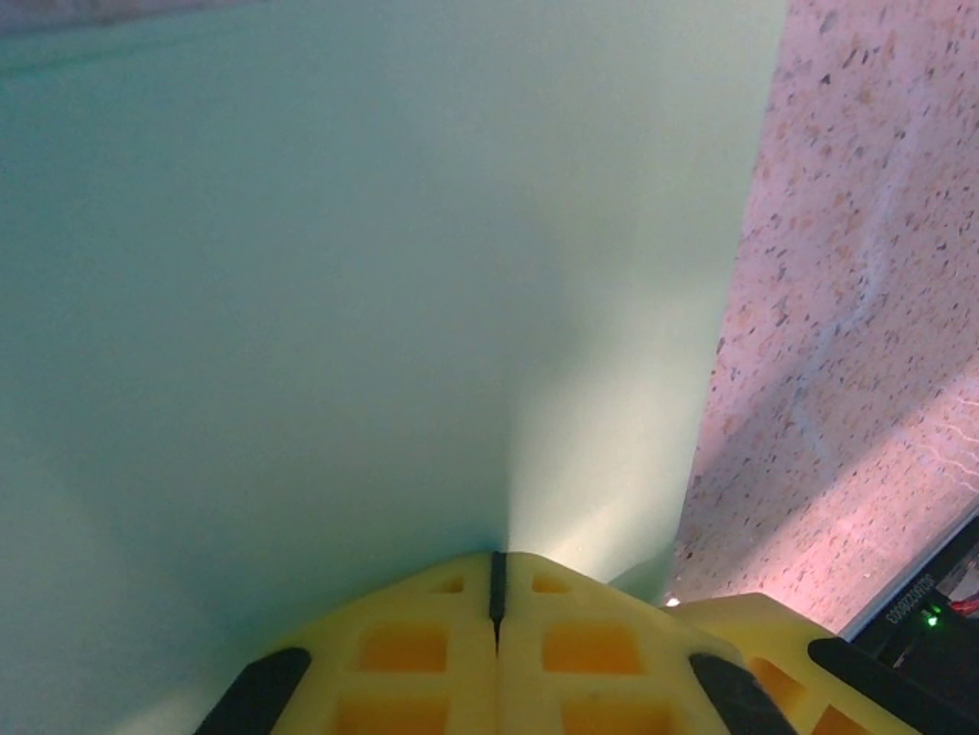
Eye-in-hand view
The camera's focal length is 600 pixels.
Tell me the sideways offset of the sheet seen at column 352, row 276 relative to the end effector.
Left 1.4 cm
